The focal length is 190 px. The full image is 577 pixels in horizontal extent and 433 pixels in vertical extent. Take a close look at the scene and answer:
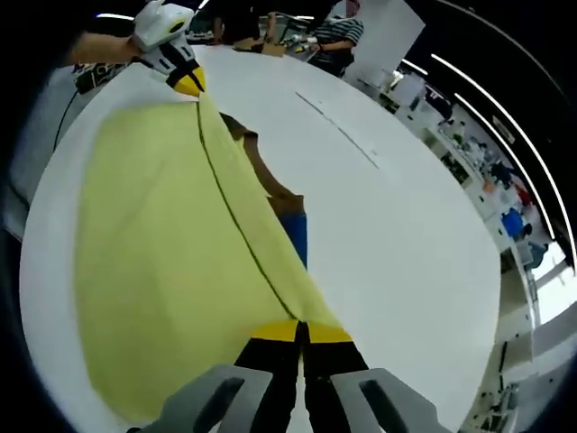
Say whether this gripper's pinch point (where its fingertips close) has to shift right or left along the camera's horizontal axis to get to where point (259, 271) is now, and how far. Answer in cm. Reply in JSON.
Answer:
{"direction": "left", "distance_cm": 3.9}

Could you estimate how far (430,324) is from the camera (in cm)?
16.2

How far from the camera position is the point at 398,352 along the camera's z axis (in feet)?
0.44

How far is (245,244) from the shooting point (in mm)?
135

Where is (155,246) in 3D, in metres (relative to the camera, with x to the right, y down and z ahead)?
(-0.101, 0.010, 0.108)

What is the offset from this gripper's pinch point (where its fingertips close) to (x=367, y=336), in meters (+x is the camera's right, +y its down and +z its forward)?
(0.045, 0.031, 0.006)

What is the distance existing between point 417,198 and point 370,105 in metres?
0.60

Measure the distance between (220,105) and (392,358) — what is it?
1.328 ft

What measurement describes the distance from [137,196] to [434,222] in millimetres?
411

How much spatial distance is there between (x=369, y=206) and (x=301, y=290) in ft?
0.49

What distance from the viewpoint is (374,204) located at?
0.23 metres

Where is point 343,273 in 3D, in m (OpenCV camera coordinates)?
(0.038, 0.035, 0.158)

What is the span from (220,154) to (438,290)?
30.3 centimetres

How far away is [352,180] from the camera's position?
0.782 feet

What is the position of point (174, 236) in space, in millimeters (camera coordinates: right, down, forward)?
(-88, 3, 115)

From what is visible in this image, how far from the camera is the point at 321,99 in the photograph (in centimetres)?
41.7

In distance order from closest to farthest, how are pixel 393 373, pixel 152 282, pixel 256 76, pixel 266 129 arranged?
pixel 152 282 < pixel 393 373 < pixel 266 129 < pixel 256 76

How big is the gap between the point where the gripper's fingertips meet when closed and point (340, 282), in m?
0.04

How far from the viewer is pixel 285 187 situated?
0.597 feet

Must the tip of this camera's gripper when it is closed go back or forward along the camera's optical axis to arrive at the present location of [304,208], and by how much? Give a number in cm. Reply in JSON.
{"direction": "forward", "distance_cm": 4.6}

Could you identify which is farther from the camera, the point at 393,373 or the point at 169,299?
the point at 393,373

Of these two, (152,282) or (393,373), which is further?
(393,373)

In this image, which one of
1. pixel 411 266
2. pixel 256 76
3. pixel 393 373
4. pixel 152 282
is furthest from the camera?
pixel 256 76

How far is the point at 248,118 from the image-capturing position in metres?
0.24

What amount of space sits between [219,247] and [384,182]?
0.26 metres

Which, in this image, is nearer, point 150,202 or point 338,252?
point 150,202

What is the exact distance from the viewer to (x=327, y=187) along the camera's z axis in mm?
213
